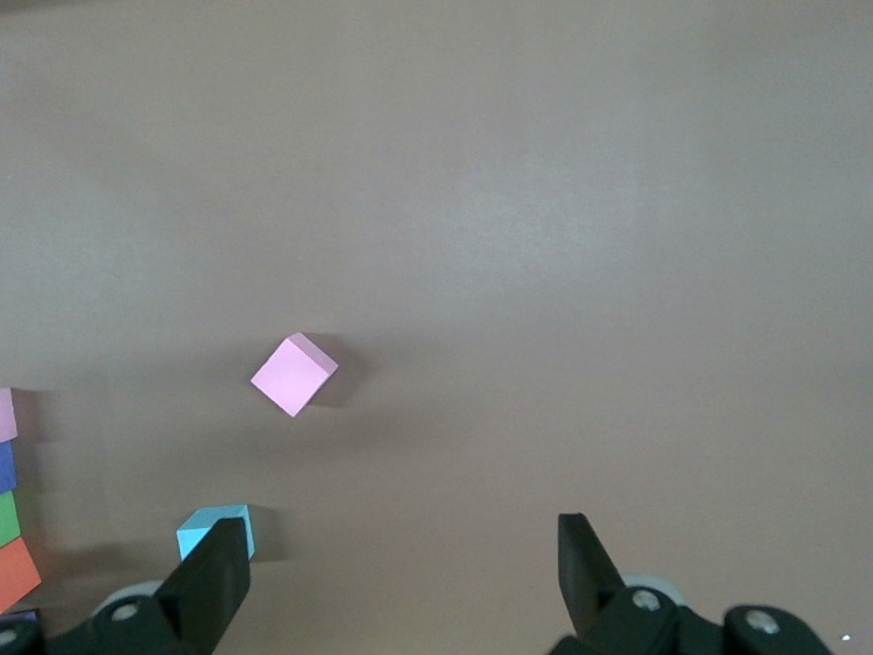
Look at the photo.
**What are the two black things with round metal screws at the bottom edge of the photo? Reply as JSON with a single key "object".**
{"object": "gripper fingers"}

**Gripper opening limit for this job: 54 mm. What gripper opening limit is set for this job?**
54 mm

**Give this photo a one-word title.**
Blocks

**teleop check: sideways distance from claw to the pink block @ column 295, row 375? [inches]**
Left 5.3 inches.

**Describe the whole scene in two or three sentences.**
A robot gripper's view looks down on a plain greyish-beige surface with several coloured blocks on its left side. A pink block sits by itself, a light blue one is partly hidden by a black gripper finger, and a row of pink, blue, green and orange blocks is cut off by the left edge. The right side of the surface is mostly empty.

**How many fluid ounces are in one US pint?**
16 fluid ounces

